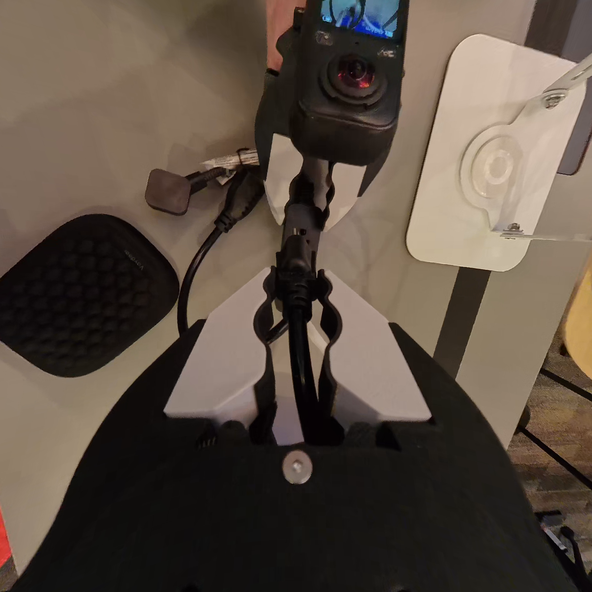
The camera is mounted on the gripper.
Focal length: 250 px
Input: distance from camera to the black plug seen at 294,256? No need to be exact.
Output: About 0.13 meters from the camera.
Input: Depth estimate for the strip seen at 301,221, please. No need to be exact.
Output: Its depth is about 0.26 meters.
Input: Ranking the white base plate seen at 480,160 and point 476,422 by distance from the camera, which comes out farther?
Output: The white base plate seen at 480,160 is more distant.
